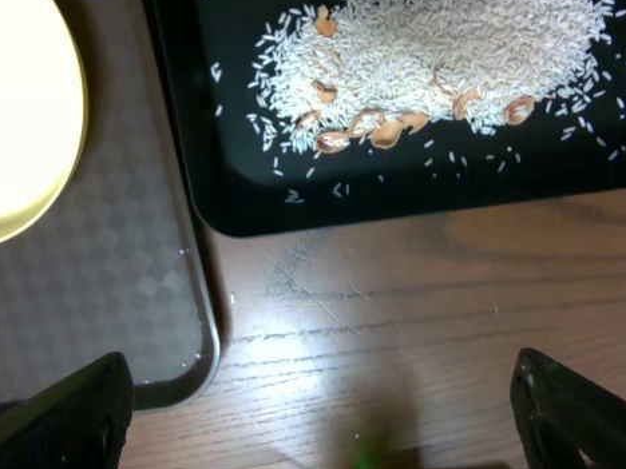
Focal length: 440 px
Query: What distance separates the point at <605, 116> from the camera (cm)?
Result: The point at <605, 116> sits about 24.6 cm away.
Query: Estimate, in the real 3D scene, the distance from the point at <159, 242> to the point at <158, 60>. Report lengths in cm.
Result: Straight line: 10.9 cm.
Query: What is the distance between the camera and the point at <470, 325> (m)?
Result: Roughly 0.279 m.
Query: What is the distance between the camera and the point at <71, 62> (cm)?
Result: It's 25.0 cm away.
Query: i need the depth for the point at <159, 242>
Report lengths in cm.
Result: About 27.4 cm.
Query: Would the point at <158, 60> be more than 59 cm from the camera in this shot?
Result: No
